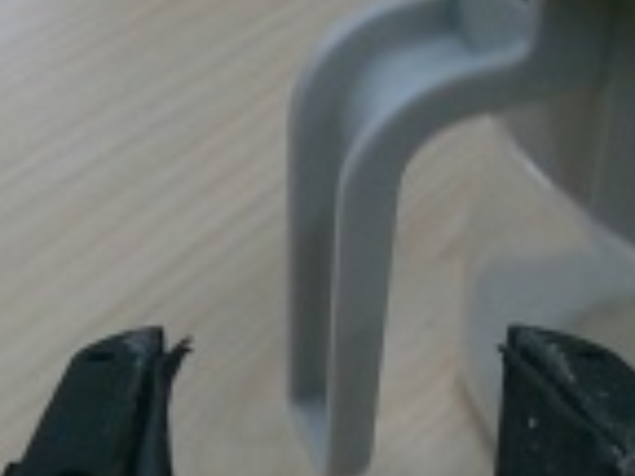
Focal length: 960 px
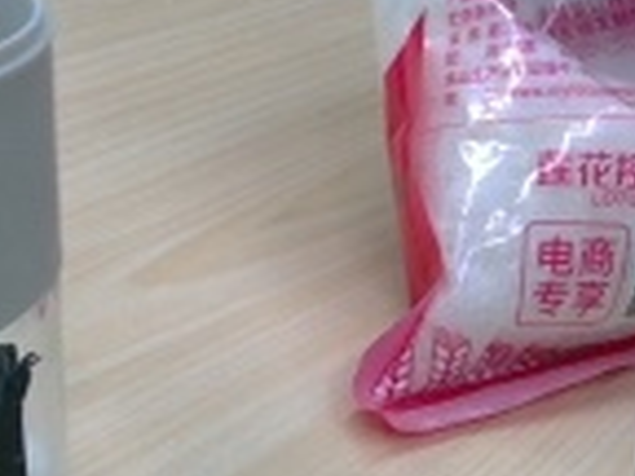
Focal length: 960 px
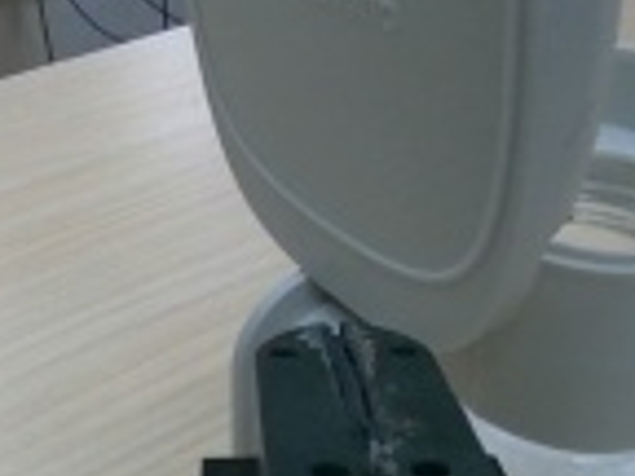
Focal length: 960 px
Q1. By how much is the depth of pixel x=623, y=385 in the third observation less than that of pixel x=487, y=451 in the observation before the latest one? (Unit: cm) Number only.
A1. 6.7

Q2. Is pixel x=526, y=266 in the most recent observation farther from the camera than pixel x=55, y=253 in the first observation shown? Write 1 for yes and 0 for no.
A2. 0

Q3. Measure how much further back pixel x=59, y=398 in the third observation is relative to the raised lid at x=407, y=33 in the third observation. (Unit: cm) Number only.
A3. 16.0

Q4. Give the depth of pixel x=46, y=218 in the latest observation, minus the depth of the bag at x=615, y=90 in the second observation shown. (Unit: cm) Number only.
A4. 11.9

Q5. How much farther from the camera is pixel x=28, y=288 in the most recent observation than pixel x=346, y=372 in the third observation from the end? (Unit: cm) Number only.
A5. 19.1

